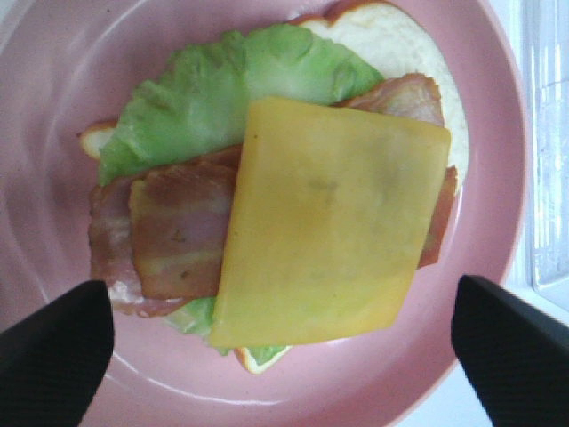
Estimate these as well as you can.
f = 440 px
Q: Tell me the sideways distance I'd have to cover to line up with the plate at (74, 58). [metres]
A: Just about 0.065 m to the left.
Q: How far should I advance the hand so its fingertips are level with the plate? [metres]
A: About 0.044 m.
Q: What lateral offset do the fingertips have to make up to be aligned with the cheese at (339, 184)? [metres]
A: That's 0.020 m to the right.
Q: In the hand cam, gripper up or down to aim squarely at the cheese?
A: Up, in the camera frame.
